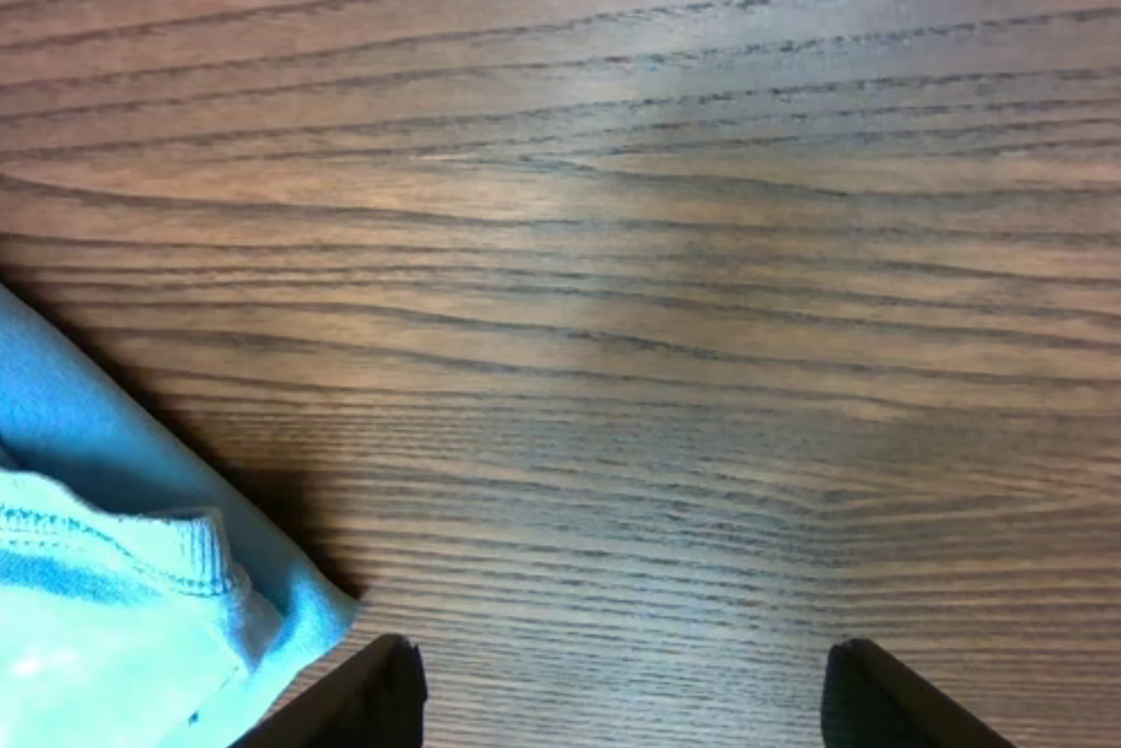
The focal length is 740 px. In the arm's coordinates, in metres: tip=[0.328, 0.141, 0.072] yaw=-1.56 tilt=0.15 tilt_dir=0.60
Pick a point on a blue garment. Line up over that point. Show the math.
Blue garment: at (14, 405)
Going straight down, the gripper lands at: (651, 454)
Gap right in the picture ≈ -0.136 m
Gap up in the picture ≈ 0.014 m
Picture right, in the arm's axes = (cos(yaw), sin(yaw)) = (cos(-1.56), sin(-1.56)) = (0.011, -1.000)
Picture up, in the arm's axes = (-sin(yaw), cos(yaw)) = (1.000, 0.011)
Move = gap right * picture right + gap up * picture up = -0.136 * (0.011, -1.000) + 0.014 * (1.000, 0.011) = (0.013, 0.136) m
Goal = tip + move = (0.328, 0.141) + (0.013, 0.136) = (0.341, 0.277) m
Distance to move = sqrt(0.013^2 + 0.136^2) = 0.137 m
Lined up already (within 0.02 m)? 0.137 >= 0.02, so no
